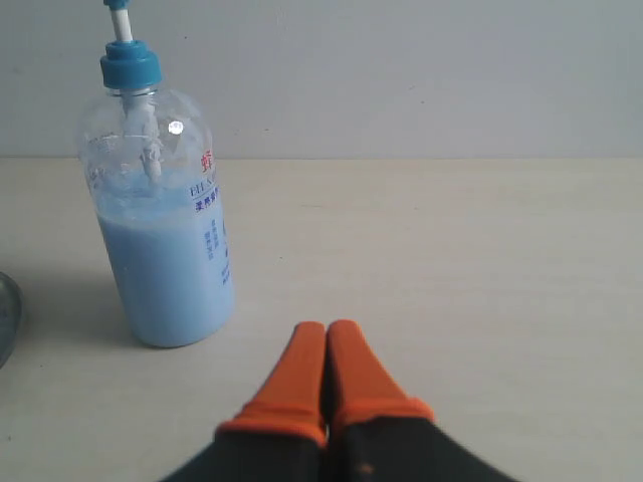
need distance pixel (353, 298) to the bottle near (166, 241)
(A) 17 cm
(B) 11 cm
A
Work out how far the bottle near (166, 241) is from the camera's viewpoint.
(A) 24 cm
(B) 34 cm
B
Which is nearer to us in this shot, pixel (159, 285) or pixel (289, 388)?
(A) pixel (289, 388)
(B) pixel (159, 285)
A
distance from camera to pixel (255, 194)?
(A) 132 cm
(B) 60 cm
(C) 89 cm
B
Report the depth value at pixel (405, 255).
(A) 48 cm
(B) 12 cm
(C) 6 cm
(D) 24 cm
A
how far away is pixel (353, 298) from the camera in this shot
(A) 43 cm
(B) 20 cm
A
